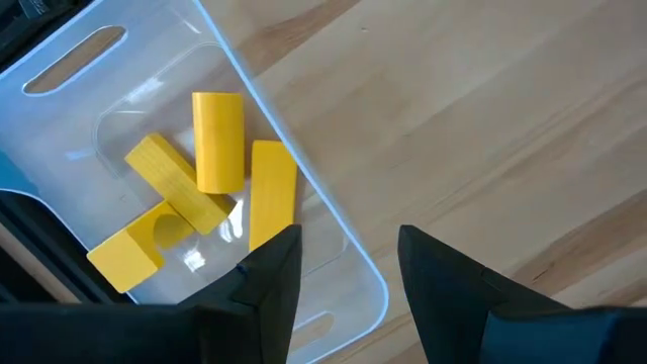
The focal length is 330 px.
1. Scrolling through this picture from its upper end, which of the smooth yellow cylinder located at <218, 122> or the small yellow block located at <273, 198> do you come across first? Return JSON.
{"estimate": "the smooth yellow cylinder"}
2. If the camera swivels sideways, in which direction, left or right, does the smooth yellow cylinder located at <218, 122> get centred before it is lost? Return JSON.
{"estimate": "left"}
